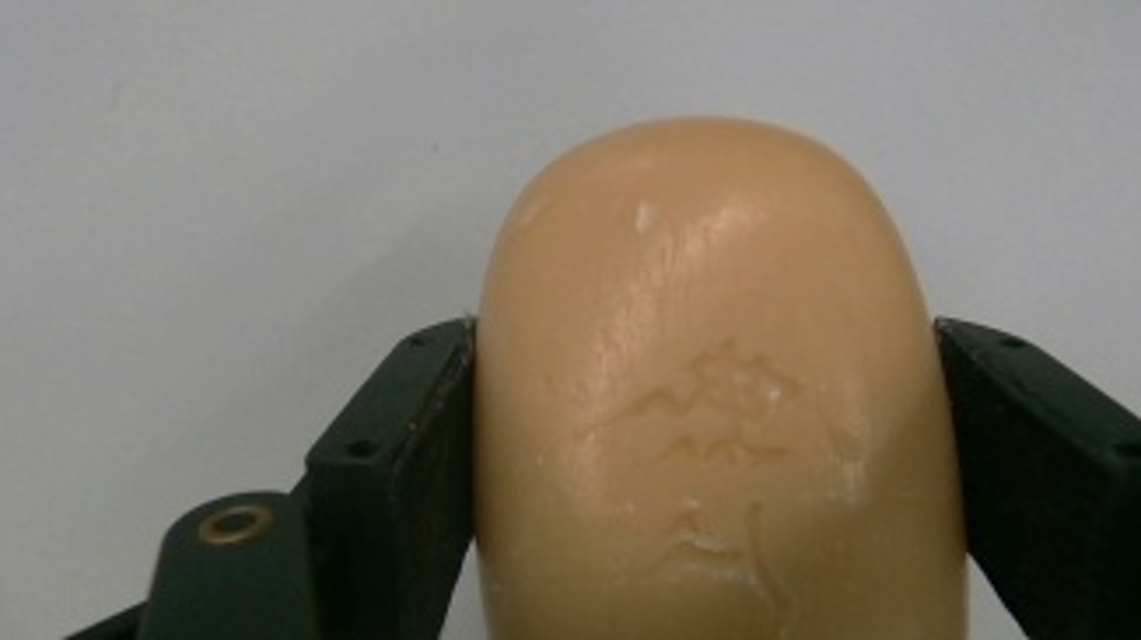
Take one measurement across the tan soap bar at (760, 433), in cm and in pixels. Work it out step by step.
Actual size ≈ 5.2 cm
Edge pixels: (477, 433), (950, 433)
Size in pixels = 950 - 477 = 473 px
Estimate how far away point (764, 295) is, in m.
0.08
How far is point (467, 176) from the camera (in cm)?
17.4
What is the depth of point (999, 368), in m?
0.08
